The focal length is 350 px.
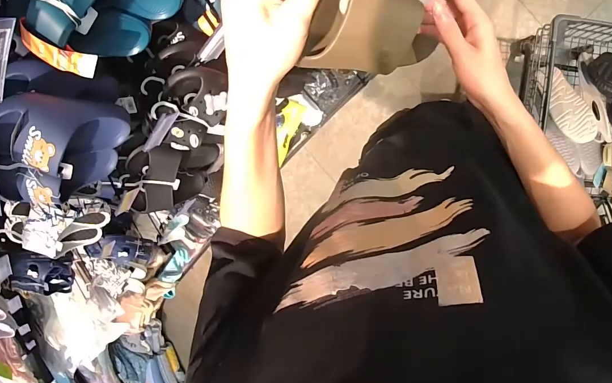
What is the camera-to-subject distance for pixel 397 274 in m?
0.270

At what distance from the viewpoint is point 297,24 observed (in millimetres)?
225

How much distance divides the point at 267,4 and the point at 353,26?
97mm

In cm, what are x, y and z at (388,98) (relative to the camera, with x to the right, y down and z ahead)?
(36.5, -41.3, 148.3)

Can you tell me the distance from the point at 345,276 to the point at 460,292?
3.63 inches

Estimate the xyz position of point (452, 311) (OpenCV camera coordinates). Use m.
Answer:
(0.098, 0.090, 0.223)

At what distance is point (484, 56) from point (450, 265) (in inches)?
8.15

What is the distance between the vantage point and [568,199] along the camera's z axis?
1.037ft

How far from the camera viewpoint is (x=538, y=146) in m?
0.312

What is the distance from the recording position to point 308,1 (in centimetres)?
22.3

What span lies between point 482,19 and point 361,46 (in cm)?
13.0

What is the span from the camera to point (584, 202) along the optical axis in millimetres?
316

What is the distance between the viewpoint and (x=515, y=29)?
44.64 inches

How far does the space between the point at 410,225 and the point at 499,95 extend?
0.526 feet

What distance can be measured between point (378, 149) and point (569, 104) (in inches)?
25.40

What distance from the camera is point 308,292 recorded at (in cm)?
28.4

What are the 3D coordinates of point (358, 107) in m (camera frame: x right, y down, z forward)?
(0.235, -0.381, 1.541)

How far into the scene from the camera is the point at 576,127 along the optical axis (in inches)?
26.34
